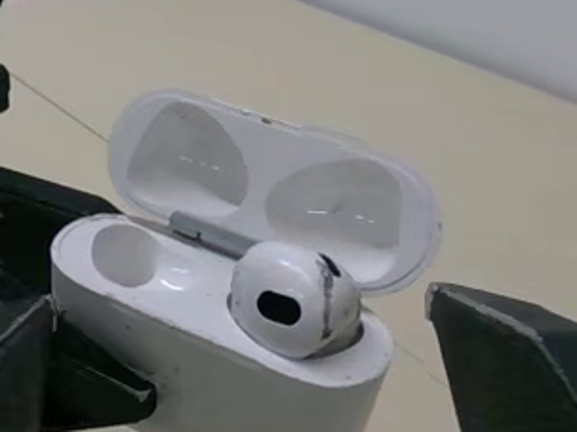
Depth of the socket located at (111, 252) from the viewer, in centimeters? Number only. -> 11
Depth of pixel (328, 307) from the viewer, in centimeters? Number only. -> 9
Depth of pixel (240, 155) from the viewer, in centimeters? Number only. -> 12
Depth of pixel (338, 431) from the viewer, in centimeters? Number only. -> 10
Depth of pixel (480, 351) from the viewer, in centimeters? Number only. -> 9
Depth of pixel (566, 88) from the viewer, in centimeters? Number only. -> 71
